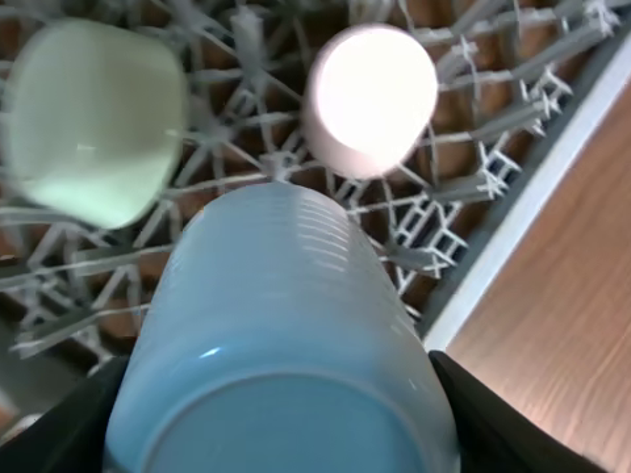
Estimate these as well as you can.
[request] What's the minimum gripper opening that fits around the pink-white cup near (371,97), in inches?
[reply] 2.4 inches
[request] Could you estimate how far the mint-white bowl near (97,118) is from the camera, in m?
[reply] 0.201 meters
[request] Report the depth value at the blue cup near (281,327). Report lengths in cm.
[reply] 6.8 centimeters
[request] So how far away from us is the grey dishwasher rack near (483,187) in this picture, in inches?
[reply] 11.5 inches
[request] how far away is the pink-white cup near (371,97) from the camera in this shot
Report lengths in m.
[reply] 0.197 meters
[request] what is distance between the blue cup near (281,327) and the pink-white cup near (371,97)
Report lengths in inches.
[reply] 6.1 inches
